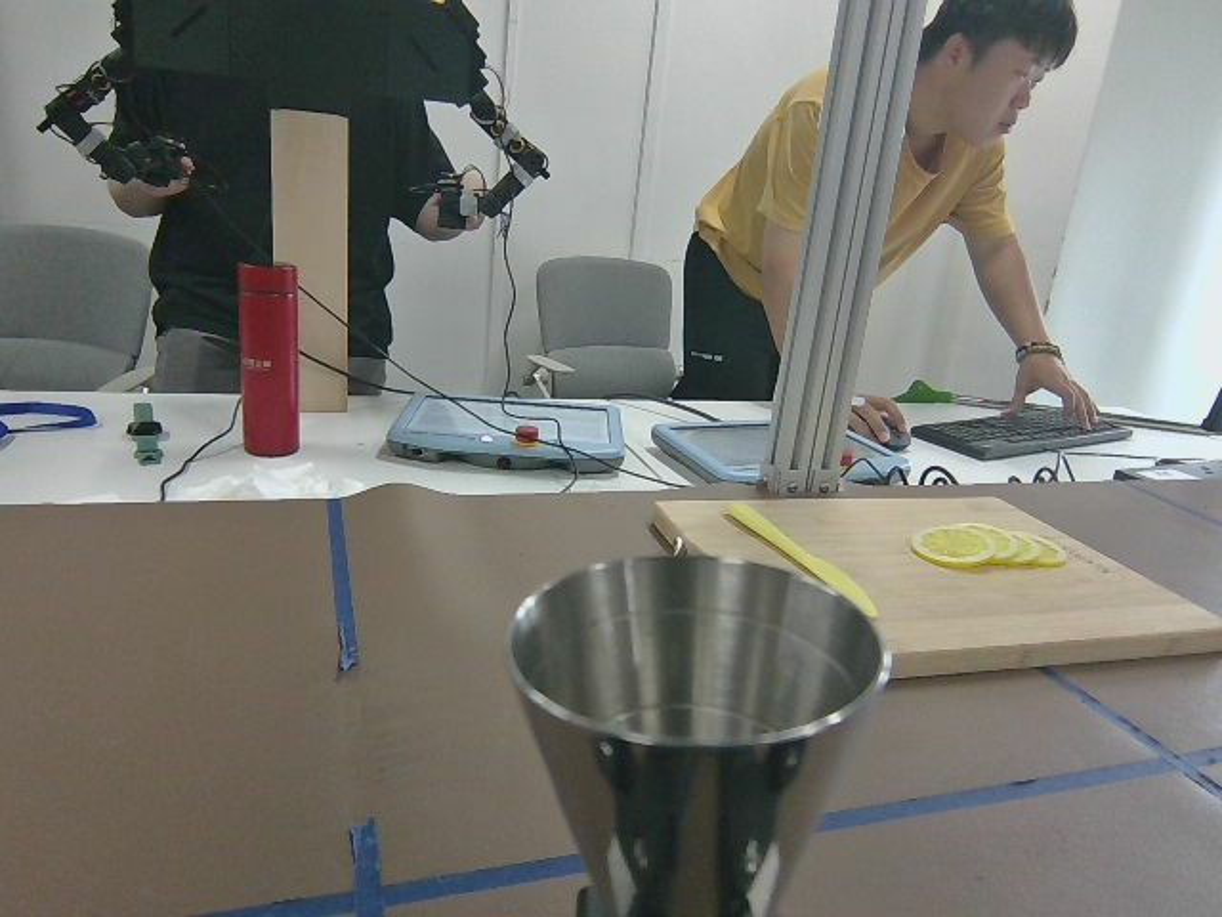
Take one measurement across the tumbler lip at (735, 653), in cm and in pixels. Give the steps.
True span ≈ 8.0 cm
Edge pixels: (506, 653), (890, 653)
Span in the image = 890 − 506 = 384 px
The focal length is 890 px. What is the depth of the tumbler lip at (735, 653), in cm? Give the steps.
Distance from the camera = focal length × true span ÷ span in the image = 890 × 8.0 ÷ 384 = 18.5 cm
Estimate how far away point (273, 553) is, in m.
0.585
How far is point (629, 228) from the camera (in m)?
2.648
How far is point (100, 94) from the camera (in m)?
1.131
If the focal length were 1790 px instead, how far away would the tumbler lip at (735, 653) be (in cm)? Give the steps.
Distance from the camera = focal length × true span ÷ span in the image = 1790 × 8.0 ÷ 384 = 37.3 cm
